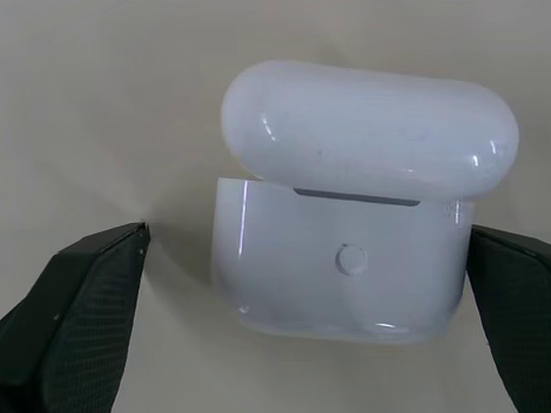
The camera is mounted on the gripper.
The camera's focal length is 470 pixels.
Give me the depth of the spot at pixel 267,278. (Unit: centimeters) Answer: 9cm.
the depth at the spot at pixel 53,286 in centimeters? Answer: 7cm.
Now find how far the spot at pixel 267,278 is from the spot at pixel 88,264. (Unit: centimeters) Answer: 3cm.
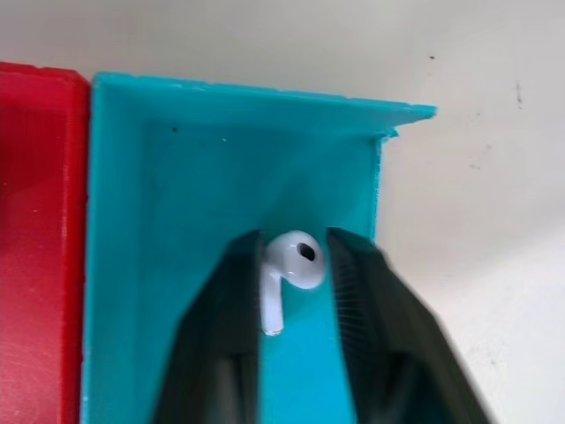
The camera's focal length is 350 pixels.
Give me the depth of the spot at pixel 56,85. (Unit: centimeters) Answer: 8cm.
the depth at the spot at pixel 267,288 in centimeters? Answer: 10cm.
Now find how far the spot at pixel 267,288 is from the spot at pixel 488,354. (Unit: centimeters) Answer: 10cm.
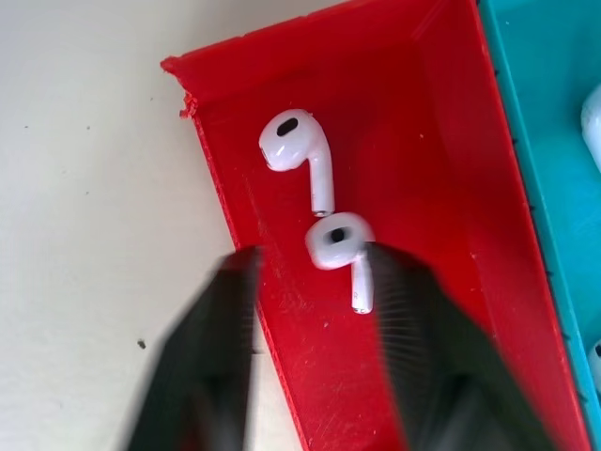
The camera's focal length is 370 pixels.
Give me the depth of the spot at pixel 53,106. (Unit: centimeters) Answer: 14cm.
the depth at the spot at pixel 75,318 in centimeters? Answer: 14cm.
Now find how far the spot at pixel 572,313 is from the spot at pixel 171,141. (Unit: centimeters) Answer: 14cm.
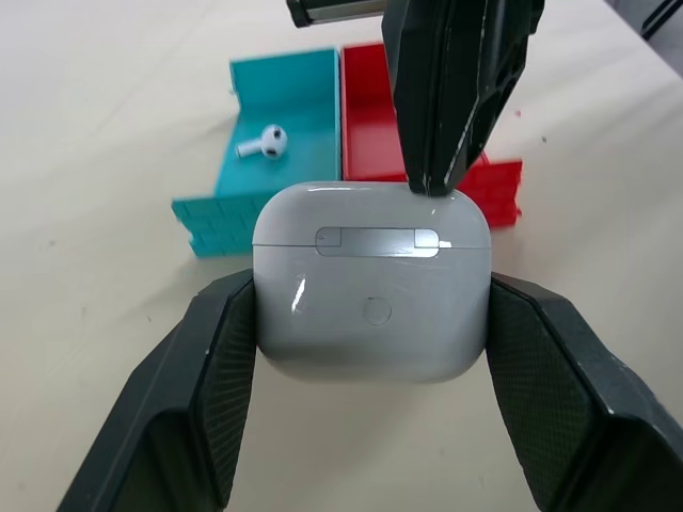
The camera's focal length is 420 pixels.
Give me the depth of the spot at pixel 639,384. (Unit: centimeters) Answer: 6cm.
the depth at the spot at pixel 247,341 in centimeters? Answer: 9cm.
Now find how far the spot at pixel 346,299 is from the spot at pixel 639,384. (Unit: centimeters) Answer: 5cm.
